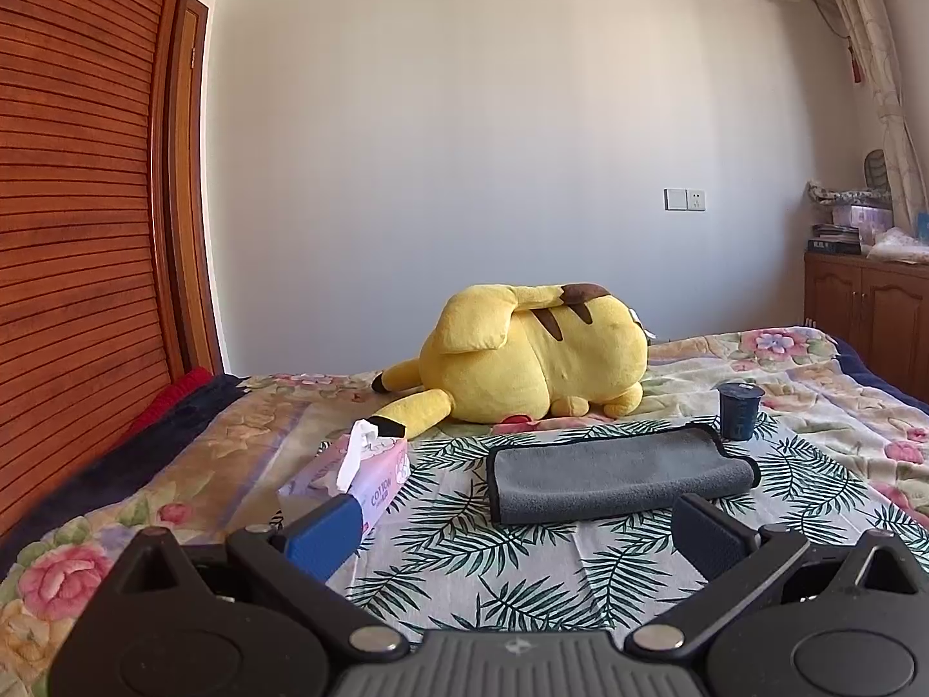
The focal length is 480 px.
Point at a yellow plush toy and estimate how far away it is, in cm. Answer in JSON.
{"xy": [536, 354], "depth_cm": 73.5}
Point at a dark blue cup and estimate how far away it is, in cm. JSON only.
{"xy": [739, 412], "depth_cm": 56.7}
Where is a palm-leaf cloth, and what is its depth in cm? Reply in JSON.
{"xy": [516, 560], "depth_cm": 38.5}
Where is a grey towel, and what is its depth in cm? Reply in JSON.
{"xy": [616, 473], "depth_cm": 50.8}
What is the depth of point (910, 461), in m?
0.49
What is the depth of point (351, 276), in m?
1.62
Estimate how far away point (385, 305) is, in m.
1.66
